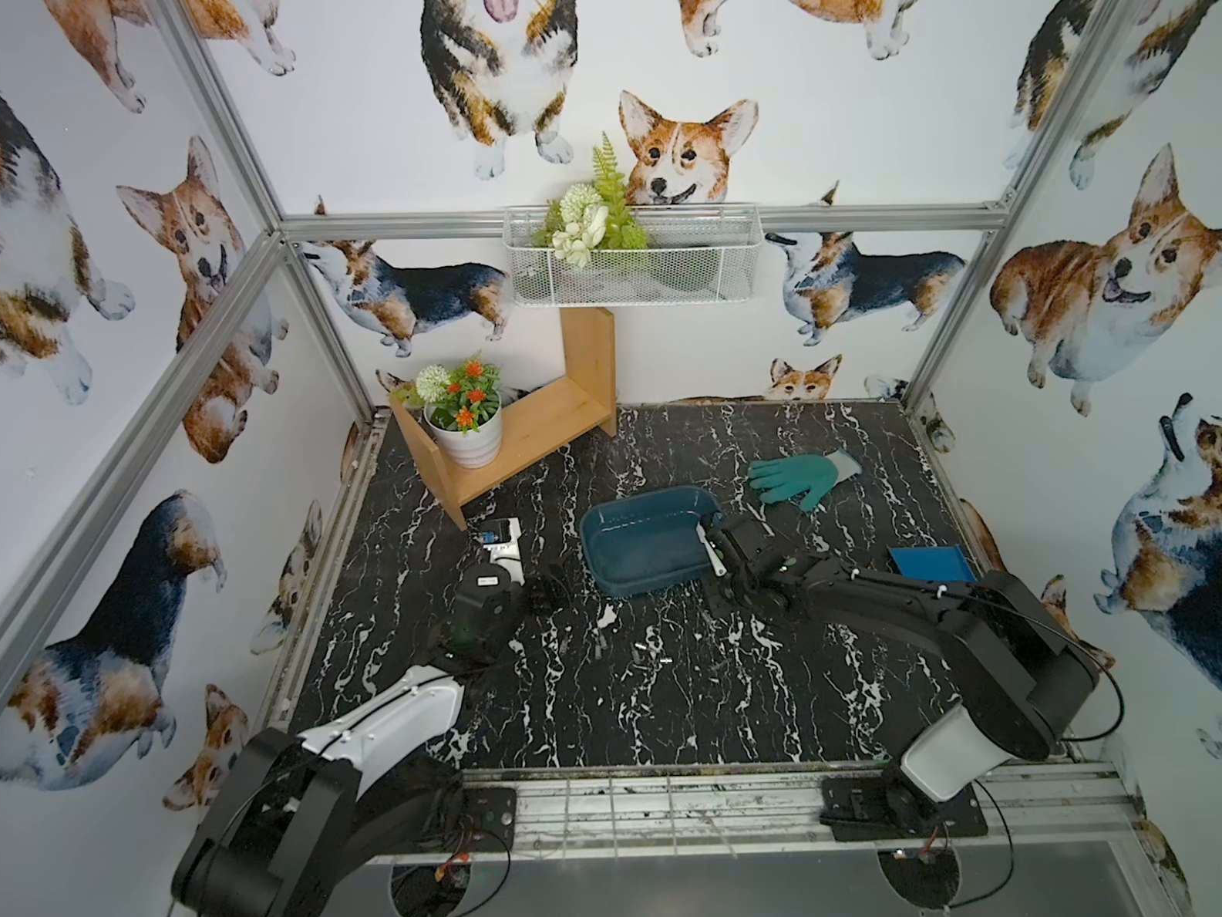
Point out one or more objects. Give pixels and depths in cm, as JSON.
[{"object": "wooden shelf", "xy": [545, 417], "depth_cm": 116.2}, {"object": "green work glove", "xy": [813, 478], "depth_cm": 110.1}, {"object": "white pot with flowers", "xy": [462, 403], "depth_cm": 94.4}]
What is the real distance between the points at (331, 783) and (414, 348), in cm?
88.5
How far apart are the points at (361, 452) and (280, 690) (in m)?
0.495
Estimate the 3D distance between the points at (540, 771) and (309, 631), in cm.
45.0
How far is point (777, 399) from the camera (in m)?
1.279
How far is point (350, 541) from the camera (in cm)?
103.9
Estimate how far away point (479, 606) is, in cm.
64.4
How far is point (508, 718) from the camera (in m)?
0.842
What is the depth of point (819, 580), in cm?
63.3
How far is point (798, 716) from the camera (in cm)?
83.9
